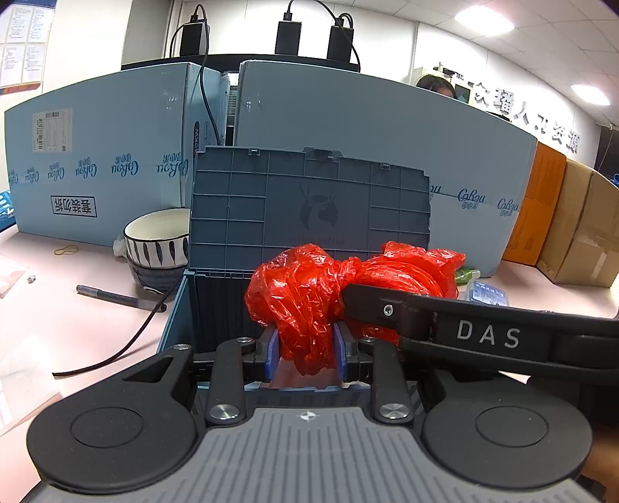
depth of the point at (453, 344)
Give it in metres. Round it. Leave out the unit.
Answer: 0.08
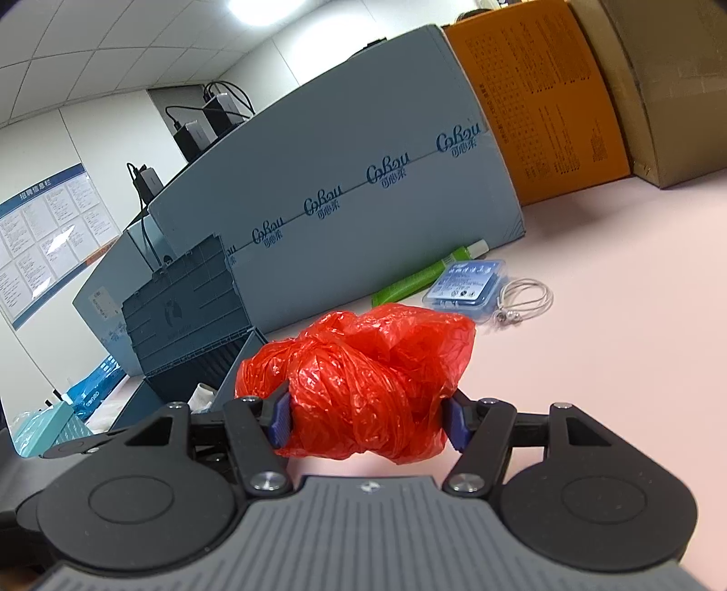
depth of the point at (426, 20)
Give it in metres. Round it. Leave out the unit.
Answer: 2.75
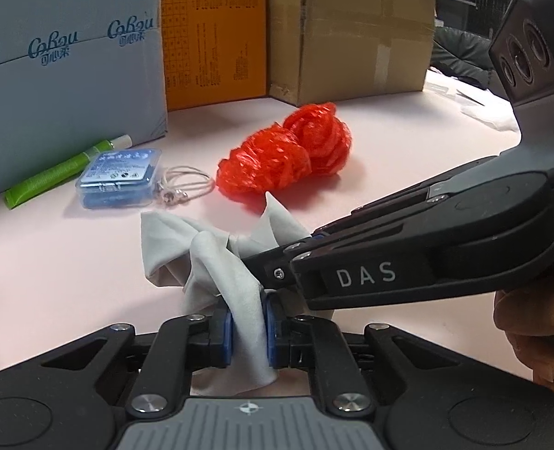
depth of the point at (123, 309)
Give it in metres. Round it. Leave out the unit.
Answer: 0.19
